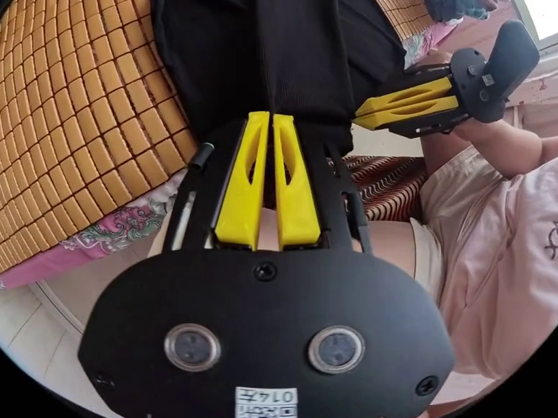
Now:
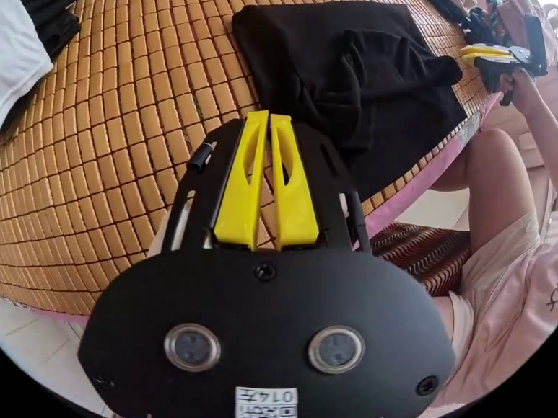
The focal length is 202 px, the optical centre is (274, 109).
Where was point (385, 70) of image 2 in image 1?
out of view
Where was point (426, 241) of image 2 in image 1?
[380, 168]
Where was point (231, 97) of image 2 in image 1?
[132, 12]
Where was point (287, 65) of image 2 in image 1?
out of view
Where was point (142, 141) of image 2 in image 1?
[59, 64]
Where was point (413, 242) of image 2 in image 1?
[365, 170]
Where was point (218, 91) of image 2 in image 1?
[122, 9]
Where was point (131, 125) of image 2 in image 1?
[51, 53]
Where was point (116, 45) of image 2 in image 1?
out of view
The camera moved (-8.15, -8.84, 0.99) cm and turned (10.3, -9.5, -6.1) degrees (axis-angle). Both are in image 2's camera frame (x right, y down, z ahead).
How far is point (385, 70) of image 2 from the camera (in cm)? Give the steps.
Match in image 1: out of view, so can't triangulate
Depth by eye ≈ 30.7 cm
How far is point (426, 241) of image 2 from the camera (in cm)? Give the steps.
Match in image 1: (380, 168)
Lens distortion: too large to triangulate
Depth by eye ≈ 37.9 cm
